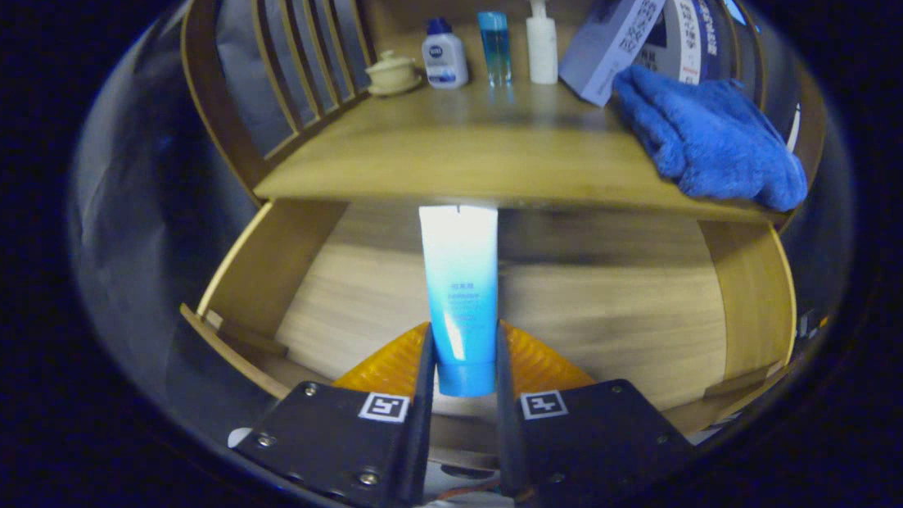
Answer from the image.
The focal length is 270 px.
the blue-and-white plastic tube located at column 459, row 289 to the wooden drawer located at column 509, row 306 dist: 12.0 centimeters
the blue-and-white plastic tube width across: 3.4 centimeters
